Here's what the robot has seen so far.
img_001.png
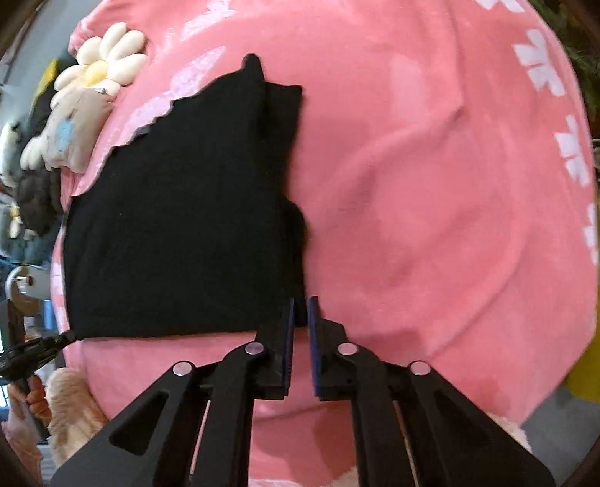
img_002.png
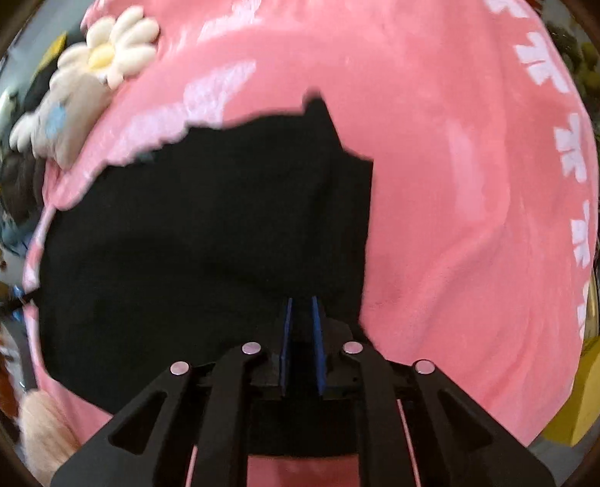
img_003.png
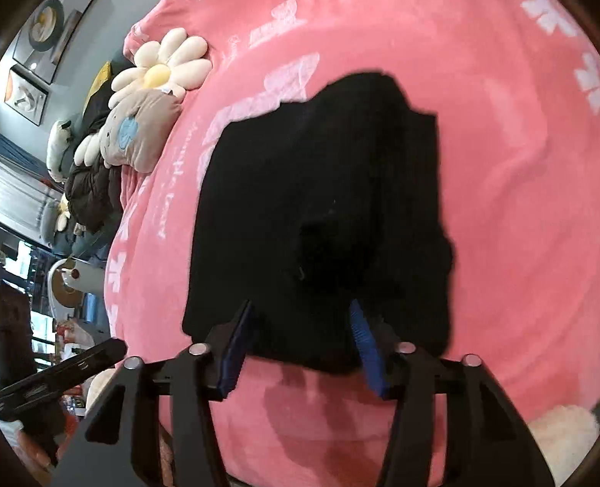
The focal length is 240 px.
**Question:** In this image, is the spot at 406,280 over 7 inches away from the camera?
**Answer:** no

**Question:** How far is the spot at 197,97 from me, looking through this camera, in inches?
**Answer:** Looks like 23.8 inches.

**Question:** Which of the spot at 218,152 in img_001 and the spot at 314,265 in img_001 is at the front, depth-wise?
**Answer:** I'd say the spot at 314,265 in img_001.

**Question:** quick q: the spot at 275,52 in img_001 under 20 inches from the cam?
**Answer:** yes

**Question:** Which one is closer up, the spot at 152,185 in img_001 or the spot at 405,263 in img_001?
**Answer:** The spot at 405,263 in img_001 is the nearer one.

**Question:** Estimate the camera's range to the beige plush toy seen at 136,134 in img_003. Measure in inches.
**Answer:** It's roughly 21.0 inches from the lens.

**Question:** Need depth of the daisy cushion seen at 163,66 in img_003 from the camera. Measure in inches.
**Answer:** Somewhere near 26.6 inches.

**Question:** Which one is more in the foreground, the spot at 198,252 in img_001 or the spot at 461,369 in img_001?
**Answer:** That's the spot at 461,369 in img_001.

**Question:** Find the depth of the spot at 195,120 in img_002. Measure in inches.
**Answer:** I'd estimate 8.7 inches.

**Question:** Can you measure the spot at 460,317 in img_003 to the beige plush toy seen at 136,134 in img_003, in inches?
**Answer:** approx 32.2 inches

